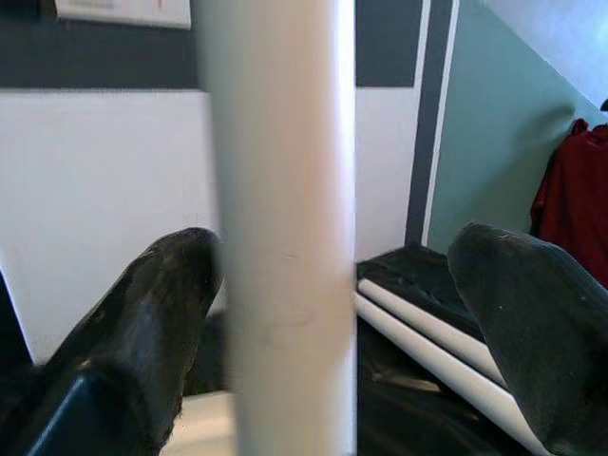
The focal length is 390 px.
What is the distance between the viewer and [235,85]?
0.075 meters

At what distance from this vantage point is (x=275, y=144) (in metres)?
0.077

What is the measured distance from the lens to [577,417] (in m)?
0.061

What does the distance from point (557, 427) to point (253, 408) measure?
6.0 cm

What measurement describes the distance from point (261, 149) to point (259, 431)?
0.063m

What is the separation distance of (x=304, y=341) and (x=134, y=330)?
3.7cm

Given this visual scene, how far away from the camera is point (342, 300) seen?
0.289ft

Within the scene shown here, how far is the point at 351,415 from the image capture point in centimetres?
9.5

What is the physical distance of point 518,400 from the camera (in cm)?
7.5

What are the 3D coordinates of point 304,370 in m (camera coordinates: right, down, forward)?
(-0.001, 0.032, 0.085)

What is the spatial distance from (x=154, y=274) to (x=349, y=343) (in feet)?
0.157

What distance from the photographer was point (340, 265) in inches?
3.43

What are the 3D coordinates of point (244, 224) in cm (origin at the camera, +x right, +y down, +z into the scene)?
(-1.4, -0.1, 8.2)

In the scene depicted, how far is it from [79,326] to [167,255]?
20 millimetres

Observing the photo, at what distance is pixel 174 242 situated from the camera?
81 millimetres

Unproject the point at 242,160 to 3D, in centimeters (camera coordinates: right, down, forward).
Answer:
(-1.3, -1.4, 7.8)

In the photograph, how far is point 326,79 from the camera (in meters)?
0.077

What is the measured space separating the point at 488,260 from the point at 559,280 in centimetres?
1.8
